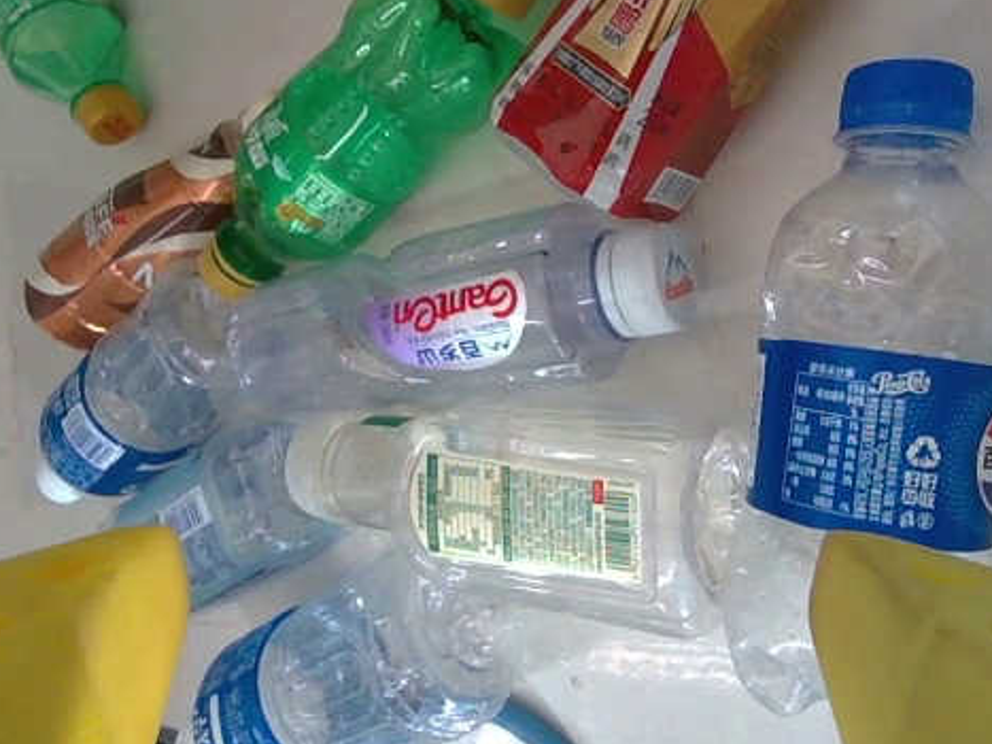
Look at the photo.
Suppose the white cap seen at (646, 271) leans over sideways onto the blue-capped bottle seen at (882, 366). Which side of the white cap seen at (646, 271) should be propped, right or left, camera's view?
right
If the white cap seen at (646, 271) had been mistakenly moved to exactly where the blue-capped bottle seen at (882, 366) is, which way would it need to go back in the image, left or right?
left
